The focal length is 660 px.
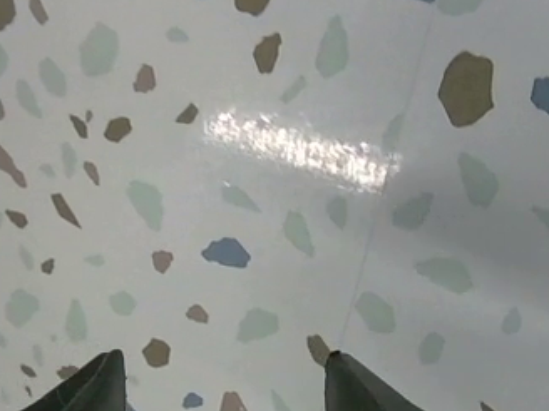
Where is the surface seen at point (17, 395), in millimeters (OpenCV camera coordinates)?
(-131, 96, 318)

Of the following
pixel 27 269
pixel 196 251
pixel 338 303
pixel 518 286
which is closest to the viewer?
pixel 518 286

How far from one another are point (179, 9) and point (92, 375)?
0.446ft

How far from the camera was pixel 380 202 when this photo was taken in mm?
202

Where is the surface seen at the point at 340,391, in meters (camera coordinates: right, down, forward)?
(0.013, 0.038, 0.131)

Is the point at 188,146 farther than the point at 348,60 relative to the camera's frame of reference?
Yes

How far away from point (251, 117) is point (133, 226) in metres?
0.07

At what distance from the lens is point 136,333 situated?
26.6cm

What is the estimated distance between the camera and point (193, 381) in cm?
25.7

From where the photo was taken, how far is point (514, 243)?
0.19 metres

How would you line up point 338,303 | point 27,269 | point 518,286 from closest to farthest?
point 518,286 < point 338,303 < point 27,269

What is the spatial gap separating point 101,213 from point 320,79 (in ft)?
0.35

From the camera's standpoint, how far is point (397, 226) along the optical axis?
201 millimetres

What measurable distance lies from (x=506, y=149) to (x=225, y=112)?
88mm

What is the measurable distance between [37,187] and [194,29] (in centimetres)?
10.3

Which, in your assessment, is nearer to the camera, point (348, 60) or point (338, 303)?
point (348, 60)

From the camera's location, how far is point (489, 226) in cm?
18.8

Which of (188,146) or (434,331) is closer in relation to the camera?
(434,331)

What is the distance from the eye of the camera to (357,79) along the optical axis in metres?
0.20

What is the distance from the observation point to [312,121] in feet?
0.68

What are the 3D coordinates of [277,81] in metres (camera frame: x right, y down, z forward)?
(0.000, -0.038, 0.208)

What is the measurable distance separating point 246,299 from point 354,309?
0.04m

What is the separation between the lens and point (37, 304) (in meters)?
0.29
